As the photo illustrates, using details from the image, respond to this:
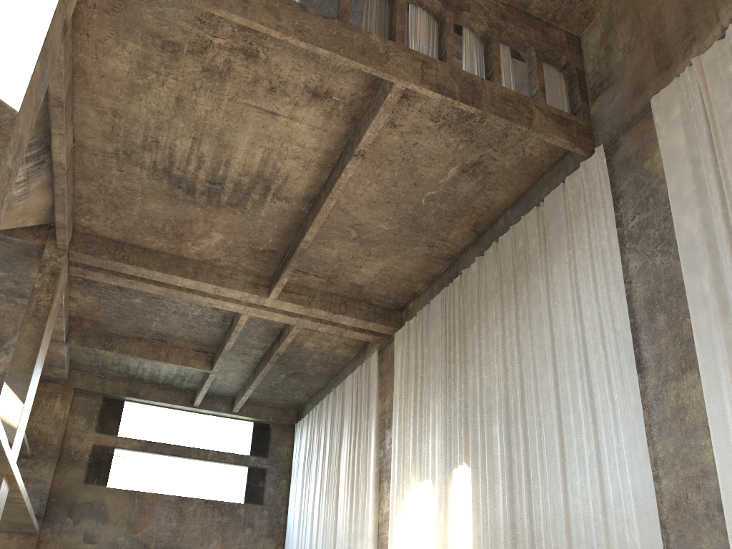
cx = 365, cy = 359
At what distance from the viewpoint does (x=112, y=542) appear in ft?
67.6

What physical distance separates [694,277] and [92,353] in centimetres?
1798

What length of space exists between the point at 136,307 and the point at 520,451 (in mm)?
11555

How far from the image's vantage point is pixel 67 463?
824 inches

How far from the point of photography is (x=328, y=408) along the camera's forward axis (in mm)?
20526

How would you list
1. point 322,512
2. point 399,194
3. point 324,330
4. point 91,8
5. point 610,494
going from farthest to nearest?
point 322,512 → point 324,330 → point 399,194 → point 91,8 → point 610,494

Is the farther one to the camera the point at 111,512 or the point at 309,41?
the point at 111,512

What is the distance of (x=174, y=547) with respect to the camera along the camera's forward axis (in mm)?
21293

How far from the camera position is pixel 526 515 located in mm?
9885

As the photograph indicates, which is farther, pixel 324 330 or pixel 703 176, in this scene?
pixel 324 330

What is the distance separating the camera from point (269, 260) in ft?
48.5

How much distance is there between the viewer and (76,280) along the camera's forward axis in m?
16.0

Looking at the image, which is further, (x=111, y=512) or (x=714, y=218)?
(x=111, y=512)

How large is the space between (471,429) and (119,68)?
8.60 metres

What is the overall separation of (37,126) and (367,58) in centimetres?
603

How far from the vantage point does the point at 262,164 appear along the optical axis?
1179 centimetres

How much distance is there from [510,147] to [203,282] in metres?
7.64

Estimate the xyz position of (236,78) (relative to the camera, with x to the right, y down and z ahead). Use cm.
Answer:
(-206, -446, 999)

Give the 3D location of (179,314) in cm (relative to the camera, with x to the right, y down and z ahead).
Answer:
(-520, -124, 1753)

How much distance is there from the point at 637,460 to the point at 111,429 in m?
18.6

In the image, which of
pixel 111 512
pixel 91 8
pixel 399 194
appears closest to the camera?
pixel 91 8

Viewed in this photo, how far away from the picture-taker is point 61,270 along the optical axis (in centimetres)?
1357

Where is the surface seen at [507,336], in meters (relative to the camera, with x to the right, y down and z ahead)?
(2.59, -0.42, 11.52)
